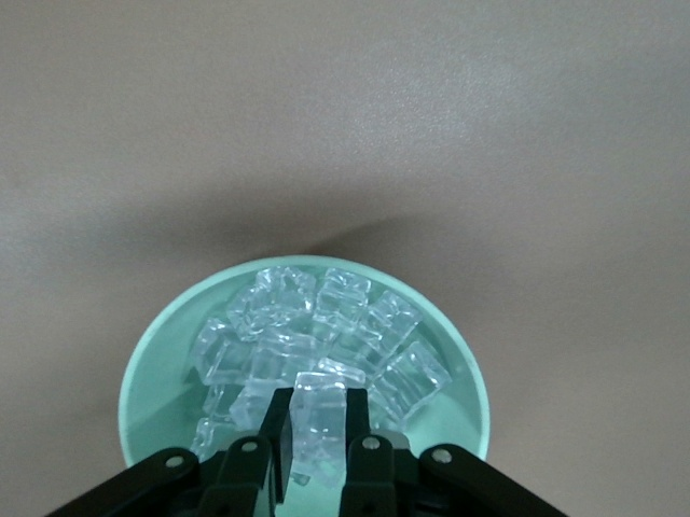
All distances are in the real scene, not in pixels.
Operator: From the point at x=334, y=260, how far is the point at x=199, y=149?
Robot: 0.082 m
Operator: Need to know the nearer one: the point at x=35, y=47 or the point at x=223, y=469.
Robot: the point at x=223, y=469
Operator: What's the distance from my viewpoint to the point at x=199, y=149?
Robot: 0.185 m
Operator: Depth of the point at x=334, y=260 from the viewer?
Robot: 0.161 m
